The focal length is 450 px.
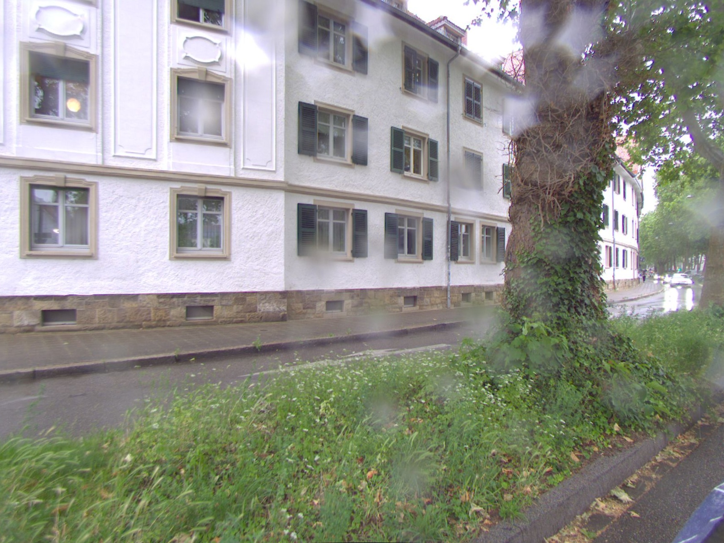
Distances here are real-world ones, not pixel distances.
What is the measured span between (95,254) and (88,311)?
134 cm

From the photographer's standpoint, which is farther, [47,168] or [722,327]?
[47,168]

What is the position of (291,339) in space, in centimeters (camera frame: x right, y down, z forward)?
(-154, 142, 987)

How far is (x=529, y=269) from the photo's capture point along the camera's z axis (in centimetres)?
480

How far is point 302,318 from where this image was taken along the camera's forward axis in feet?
42.8

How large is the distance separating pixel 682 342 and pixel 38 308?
12723 millimetres

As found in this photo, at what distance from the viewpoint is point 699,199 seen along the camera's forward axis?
44.6 m

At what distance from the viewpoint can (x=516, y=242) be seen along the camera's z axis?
504 centimetres

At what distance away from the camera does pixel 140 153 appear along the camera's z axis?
11393 millimetres

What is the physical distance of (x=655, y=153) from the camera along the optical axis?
18803 millimetres

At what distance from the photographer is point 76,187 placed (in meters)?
11.0

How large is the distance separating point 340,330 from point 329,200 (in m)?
4.59

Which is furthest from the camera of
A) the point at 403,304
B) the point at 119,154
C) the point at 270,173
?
the point at 403,304

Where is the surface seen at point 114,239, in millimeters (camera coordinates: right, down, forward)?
(-6115, -758, 11190)

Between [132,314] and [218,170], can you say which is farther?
[218,170]

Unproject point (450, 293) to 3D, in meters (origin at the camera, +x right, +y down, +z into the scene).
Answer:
(3.46, 0.84, 17.54)

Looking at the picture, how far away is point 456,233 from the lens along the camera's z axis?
1787 centimetres

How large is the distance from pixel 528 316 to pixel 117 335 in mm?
9473

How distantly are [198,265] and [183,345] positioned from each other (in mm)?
3437

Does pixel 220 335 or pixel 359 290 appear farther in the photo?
pixel 359 290

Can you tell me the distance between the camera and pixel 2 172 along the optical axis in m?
10.3

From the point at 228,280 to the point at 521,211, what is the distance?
9109 mm

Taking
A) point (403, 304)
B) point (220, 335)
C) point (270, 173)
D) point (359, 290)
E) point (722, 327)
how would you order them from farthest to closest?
point (403, 304) > point (359, 290) > point (270, 173) > point (220, 335) > point (722, 327)
